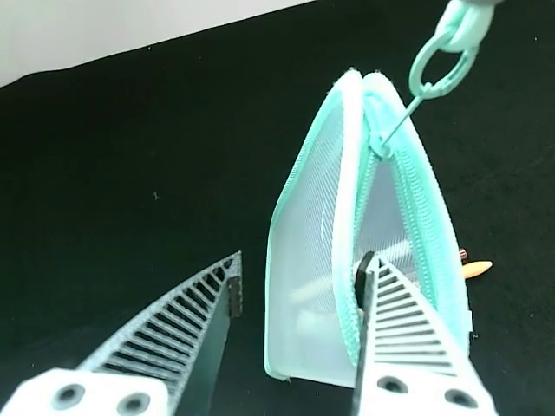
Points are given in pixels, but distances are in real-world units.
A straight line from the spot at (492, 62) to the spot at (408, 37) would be 8.9 centimetres long.
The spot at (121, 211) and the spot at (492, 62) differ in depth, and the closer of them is the spot at (121, 211).
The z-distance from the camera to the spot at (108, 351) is 8.7 centimetres.
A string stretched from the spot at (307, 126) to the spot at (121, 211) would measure 18.4 centimetres.
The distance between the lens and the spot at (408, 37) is 41.7 centimetres.
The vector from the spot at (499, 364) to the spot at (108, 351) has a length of 31.6 centimetres.
